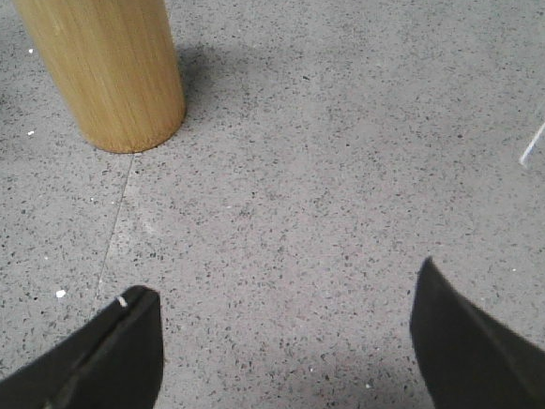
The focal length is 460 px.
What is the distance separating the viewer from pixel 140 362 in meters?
0.102

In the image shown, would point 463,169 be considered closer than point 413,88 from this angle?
Yes

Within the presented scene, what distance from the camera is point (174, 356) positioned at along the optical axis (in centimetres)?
26.1

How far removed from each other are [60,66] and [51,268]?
0.122 m

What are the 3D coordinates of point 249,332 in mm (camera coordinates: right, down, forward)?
(-13, 73, 267)

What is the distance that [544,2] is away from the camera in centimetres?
42.6

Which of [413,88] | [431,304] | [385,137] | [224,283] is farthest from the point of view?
[413,88]

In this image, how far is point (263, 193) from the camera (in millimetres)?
316

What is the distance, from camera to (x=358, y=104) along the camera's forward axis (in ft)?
1.179

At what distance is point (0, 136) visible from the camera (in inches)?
13.50

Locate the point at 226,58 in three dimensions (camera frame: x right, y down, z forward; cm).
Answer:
(-3.9, -12.3, 38.7)

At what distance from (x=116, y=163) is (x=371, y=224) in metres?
0.183

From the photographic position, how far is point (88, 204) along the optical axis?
0.312m

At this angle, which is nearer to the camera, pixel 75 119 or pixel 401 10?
pixel 75 119

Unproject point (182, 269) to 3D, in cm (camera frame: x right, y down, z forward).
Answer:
(-5.6, 4.0, 28.7)

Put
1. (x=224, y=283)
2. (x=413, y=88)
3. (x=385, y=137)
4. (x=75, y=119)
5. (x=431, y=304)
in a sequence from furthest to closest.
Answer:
1. (x=413, y=88)
2. (x=385, y=137)
3. (x=75, y=119)
4. (x=224, y=283)
5. (x=431, y=304)

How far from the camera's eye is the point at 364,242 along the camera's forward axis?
29.7 centimetres

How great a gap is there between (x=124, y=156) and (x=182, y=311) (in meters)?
0.126

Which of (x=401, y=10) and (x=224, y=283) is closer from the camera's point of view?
(x=224, y=283)

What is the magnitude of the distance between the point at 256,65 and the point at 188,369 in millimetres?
244

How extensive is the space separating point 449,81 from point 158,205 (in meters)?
0.249

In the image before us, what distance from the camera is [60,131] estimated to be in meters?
0.345

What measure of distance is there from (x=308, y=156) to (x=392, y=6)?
19.4cm
